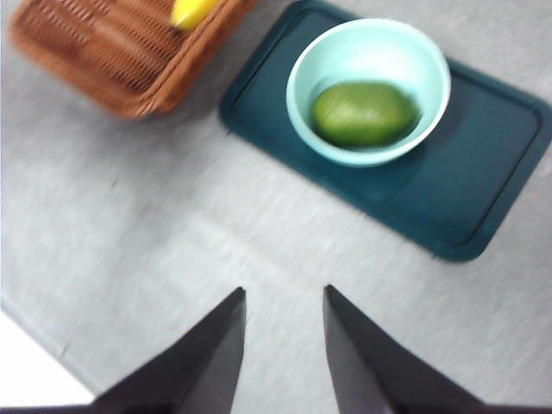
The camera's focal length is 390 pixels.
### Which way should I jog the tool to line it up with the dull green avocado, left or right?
right

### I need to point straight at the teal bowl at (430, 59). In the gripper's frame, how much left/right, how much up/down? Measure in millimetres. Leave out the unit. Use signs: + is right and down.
[113, -68]

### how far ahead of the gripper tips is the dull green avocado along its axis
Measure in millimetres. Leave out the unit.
203

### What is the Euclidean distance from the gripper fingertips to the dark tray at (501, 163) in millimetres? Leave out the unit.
277

